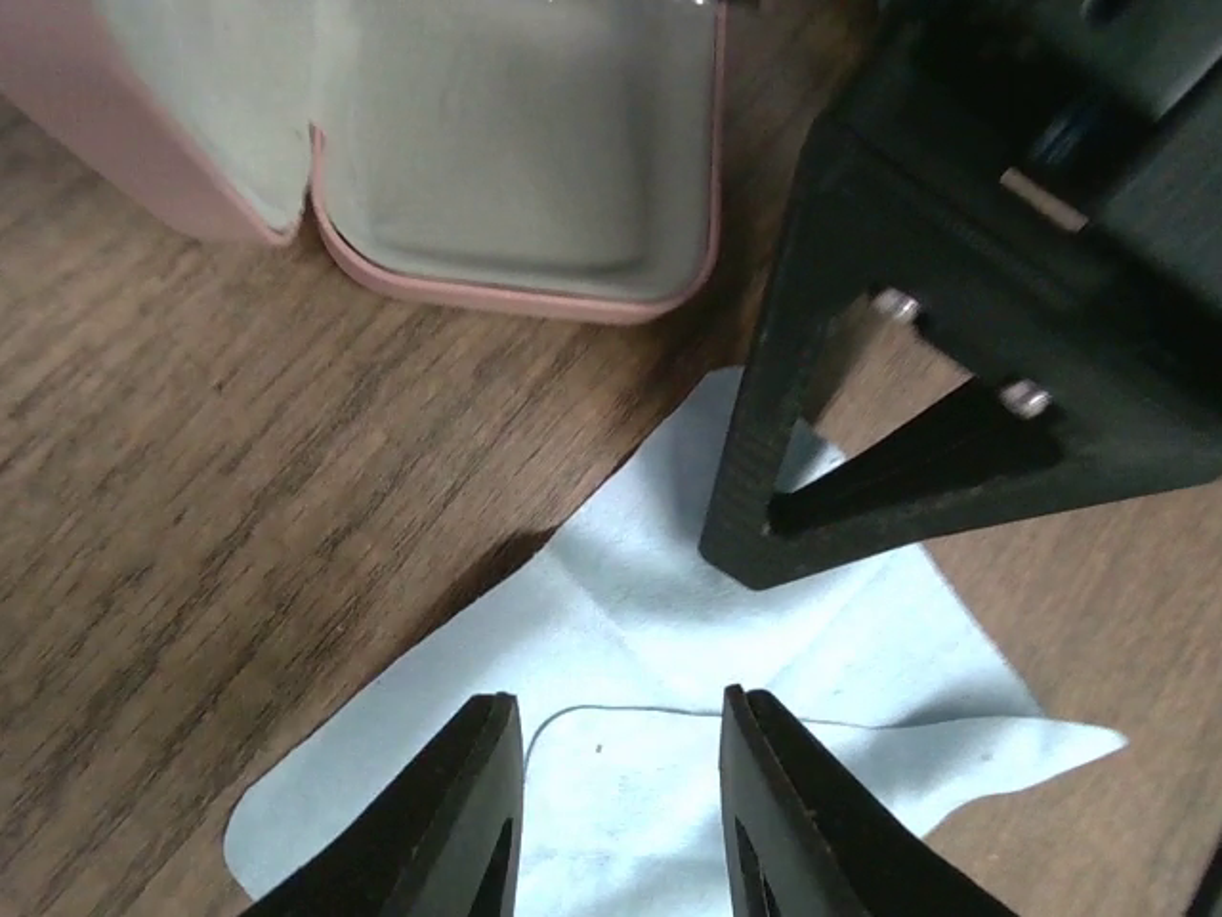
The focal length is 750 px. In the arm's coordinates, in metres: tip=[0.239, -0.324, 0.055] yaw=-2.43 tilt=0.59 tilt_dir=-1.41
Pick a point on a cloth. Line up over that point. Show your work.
Cloth: at (617, 639)
Spot straight below the gripper: (542, 668)
Offset right in the image ≈ 0.015 m
Offset up in the image ≈ 0.005 m
Image right, in the arm's axes = (cos(yaw), sin(yaw)) = (cos(-2.43), sin(-2.43)) = (-0.757, -0.653)
Image up, in the arm's axes = (-sin(yaw), cos(yaw)) = (0.653, -0.757)
Move = offset right × image right + offset up × image up = 0.015 × (-0.757, -0.653) + 0.005 × (0.653, -0.757) = (-0.008, -0.014) m
Target = tip + move = (0.239, -0.324) + (-0.008, -0.014) = (0.231, -0.338) m
Distance to move = √((-0.008)² + (-0.014)²) = 0.016 m
Lined up before moving (within 0.02 m)? 0.016 < 0.02, so yes
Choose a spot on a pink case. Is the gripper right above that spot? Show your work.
Pink case: at (493, 153)
Spot straight below the gripper: (542, 668)
Offset right in the image ≈ -0.010 m
Offset up in the image ≈ 0.094 m
Image right, in the arm's axes = (cos(yaw), sin(yaw)) = (cos(-2.43), sin(-2.43)) = (-0.757, -0.653)
Image up, in the arm's axes = (-sin(yaw), cos(yaw)) = (0.653, -0.757)
Move = offset right × image right + offset up × image up = -0.010 × (-0.757, -0.653) + 0.094 × (0.653, -0.757) = (0.069, -0.065) m
Target = tip + move = (0.239, -0.324) + (0.069, -0.065) = (0.308, -0.389) m
Distance to move = √(0.069² + (-0.065)²) = 0.095 m
Lined up (within 0.02 m)? 0.095 ≥ 0.02, so no
